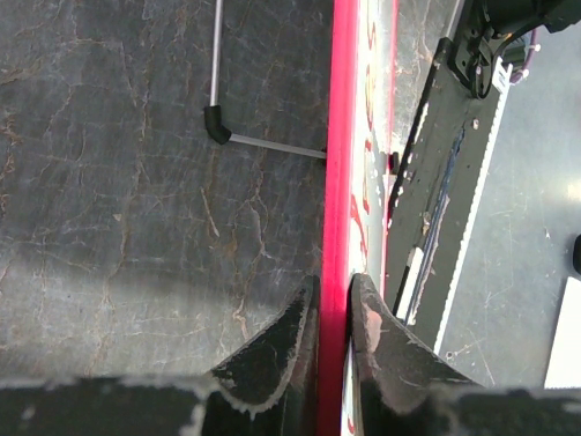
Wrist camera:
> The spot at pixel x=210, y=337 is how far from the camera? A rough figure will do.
It's roughly 0.34m from the lens.
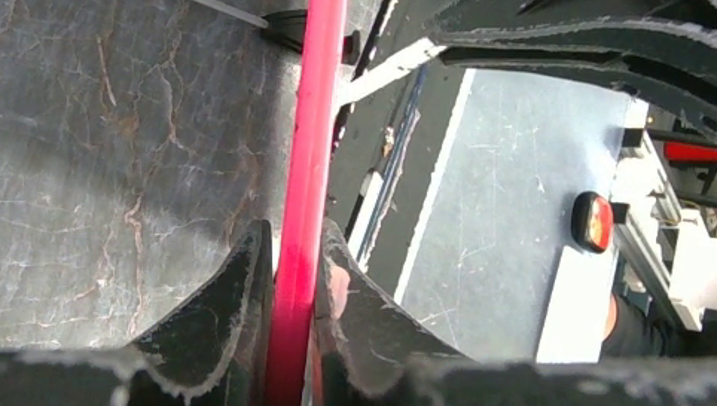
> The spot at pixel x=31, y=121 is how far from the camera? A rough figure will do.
It's roughly 0.27m from the lens.
